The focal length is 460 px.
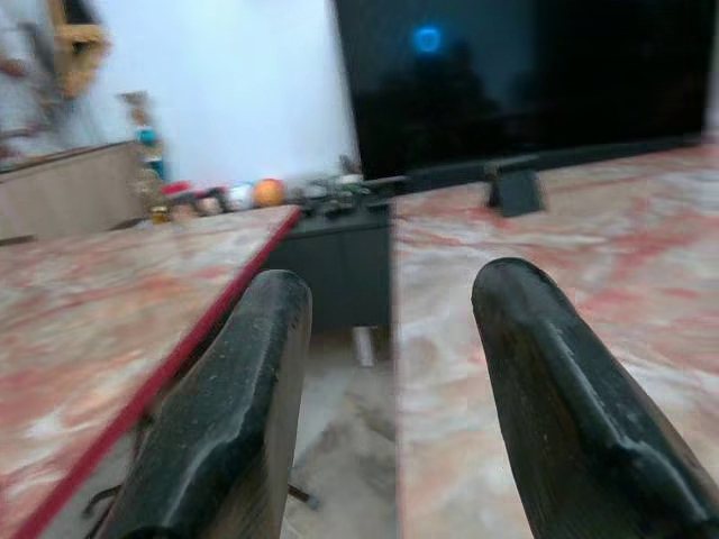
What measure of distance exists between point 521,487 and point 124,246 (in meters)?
1.00

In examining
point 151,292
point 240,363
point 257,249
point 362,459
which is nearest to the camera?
point 240,363

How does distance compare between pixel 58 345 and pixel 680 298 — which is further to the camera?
pixel 58 345

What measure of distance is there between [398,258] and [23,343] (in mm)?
486

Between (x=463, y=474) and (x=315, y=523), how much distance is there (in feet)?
3.17

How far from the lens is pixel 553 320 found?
0.07 m

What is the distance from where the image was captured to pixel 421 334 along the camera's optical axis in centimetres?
41.8

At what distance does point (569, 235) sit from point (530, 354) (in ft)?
1.77

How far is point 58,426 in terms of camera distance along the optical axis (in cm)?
38.8

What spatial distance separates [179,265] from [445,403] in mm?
569

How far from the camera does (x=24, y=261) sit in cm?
95.9

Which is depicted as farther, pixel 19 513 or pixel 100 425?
pixel 100 425

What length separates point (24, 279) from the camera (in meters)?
0.84

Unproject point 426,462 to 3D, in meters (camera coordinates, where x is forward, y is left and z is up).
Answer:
(0.280, -0.040, -0.121)

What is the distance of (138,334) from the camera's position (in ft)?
1.74

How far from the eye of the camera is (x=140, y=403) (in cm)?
42.1

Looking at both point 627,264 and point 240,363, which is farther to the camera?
point 627,264

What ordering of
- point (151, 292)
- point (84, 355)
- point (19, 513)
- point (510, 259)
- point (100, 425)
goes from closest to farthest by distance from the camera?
point (510, 259), point (19, 513), point (100, 425), point (84, 355), point (151, 292)

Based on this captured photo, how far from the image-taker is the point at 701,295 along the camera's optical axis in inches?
15.19

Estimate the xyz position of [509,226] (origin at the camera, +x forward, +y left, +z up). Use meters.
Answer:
(0.631, -0.205, 0.057)

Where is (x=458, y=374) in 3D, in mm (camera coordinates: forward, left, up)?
(353, -75, -84)

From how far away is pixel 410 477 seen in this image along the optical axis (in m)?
0.27
